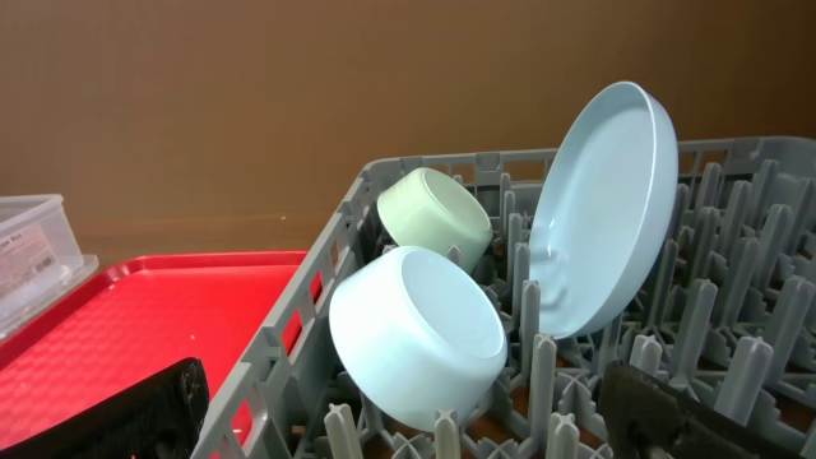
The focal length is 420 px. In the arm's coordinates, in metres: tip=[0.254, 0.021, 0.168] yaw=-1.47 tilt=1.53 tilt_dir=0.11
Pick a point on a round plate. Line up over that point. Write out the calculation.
Round plate: pixel (610, 185)
Where the gripper would land: below the image
Error right in the image: about 0.153 m
Error up in the image: about 0.233 m
Image right, in the arm's axes = (cos(yaw), sin(yaw)) = (cos(-1.47), sin(-1.47)) = (0.101, -0.995)
Image up, in the arm's axes = (-sin(yaw), cos(yaw)) = (0.995, 0.101)
Move = error right * image right + error up * image up = 0.153 * (0.101, -0.995) + 0.233 * (0.995, 0.101) = (0.247, -0.129) m
Target = tip + move = (0.254, 0.021) + (0.247, -0.129) = (0.501, -0.108) m
Length of the move = sqrt(0.247^2 + (-0.129)^2) = 0.279 m
Lined up before moving (within 0.02 m)? 0.279 >= 0.02, so no
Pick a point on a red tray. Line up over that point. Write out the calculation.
Red tray: pixel (171, 307)
Where the gripper would land: below the image
Error right in the image: about -0.275 m
Error up in the image: about 0.290 m
Image right, in the arm's axes = (cos(yaw), sin(yaw)) = (cos(-1.47), sin(-1.47)) = (0.101, -0.995)
Image up, in the arm's axes = (-sin(yaw), cos(yaw)) = (0.995, 0.101)
Move = error right * image right + error up * image up = -0.275 * (0.101, -0.995) + 0.290 * (0.995, 0.101) = (0.261, 0.303) m
Target = tip + move = (0.254, 0.021) + (0.261, 0.303) = (0.515, 0.324) m
Length of the move = sqrt(0.261^2 + 0.303^2) = 0.400 m
Lined up before moving (within 0.02 m)? 0.400 >= 0.02, so no
